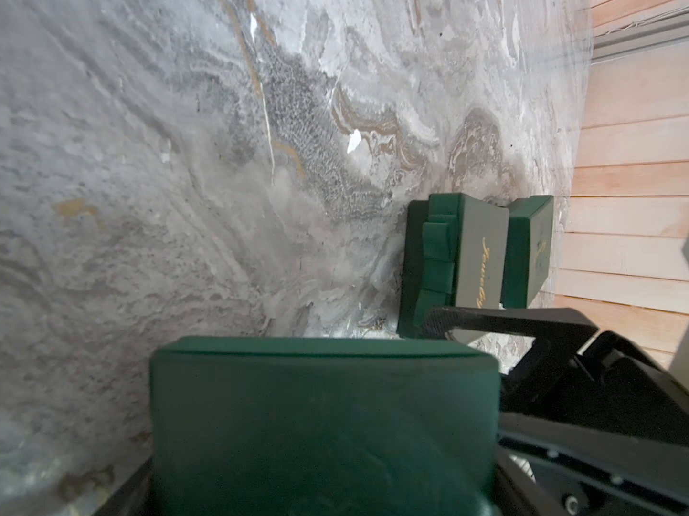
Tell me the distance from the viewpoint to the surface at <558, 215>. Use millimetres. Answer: Depth: 553 mm.
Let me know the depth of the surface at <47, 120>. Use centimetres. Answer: The camera is 7.3 cm from the surface at <47, 120>.
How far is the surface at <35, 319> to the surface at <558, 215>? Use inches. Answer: Approximately 25.5 in.
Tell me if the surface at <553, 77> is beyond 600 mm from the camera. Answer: no
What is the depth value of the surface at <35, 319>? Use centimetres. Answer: Its depth is about 7.5 cm.
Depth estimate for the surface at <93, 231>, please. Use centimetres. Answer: Looks like 8.2 cm.
